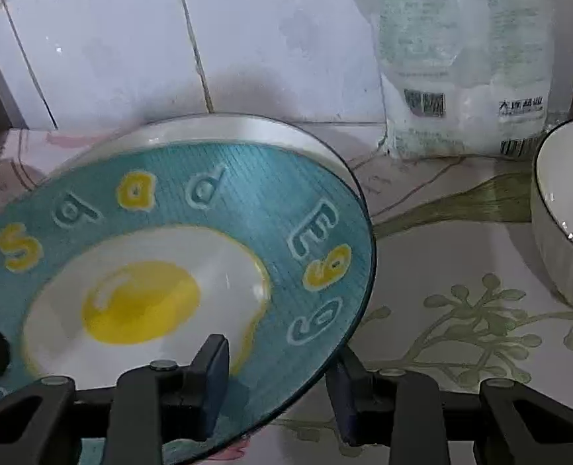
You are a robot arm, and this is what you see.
Camera-wise, pixel (545, 329) or pixel (127, 165), which is closer? Format: JSON
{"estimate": "pixel (545, 329)"}
How much is the distance from pixel (153, 26) to pixel (263, 74)? [centimetres] Format: JSON
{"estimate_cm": 8.3}
What distance is pixel (263, 74) from the camera at? [centimetres] Format: JSON
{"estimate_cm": 31.8}
i need the depth for pixel (331, 218)
[centimetres] Format: JSON
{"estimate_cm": 19.1}
